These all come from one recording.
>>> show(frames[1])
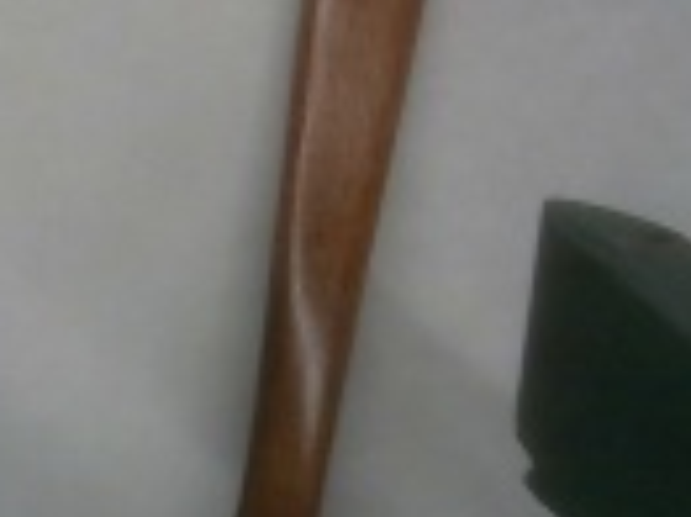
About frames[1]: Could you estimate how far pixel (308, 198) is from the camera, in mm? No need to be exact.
134mm.
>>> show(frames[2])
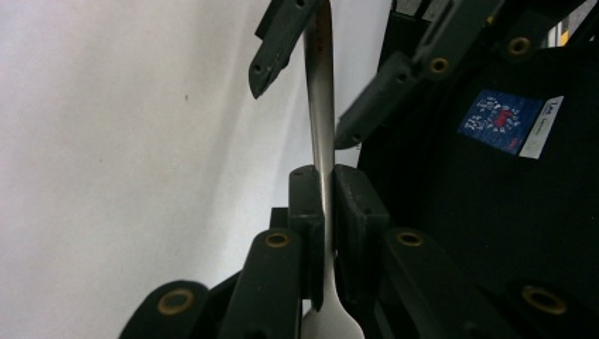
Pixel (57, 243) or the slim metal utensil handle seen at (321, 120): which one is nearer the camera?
The slim metal utensil handle seen at (321, 120).
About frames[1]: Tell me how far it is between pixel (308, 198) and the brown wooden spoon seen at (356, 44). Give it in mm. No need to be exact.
19mm.
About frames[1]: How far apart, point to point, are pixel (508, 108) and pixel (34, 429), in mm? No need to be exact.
69mm.
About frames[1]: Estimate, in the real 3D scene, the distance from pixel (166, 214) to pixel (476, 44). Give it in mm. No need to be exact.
43mm.
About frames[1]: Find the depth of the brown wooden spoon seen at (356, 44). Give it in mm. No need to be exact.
137mm.
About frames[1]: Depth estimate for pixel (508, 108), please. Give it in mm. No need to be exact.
143mm.
